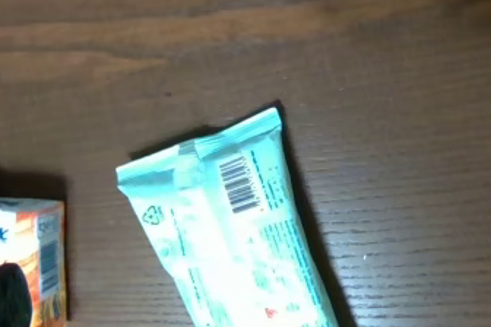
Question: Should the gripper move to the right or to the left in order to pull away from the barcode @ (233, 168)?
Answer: Right

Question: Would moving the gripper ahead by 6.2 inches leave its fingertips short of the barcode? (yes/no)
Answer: No

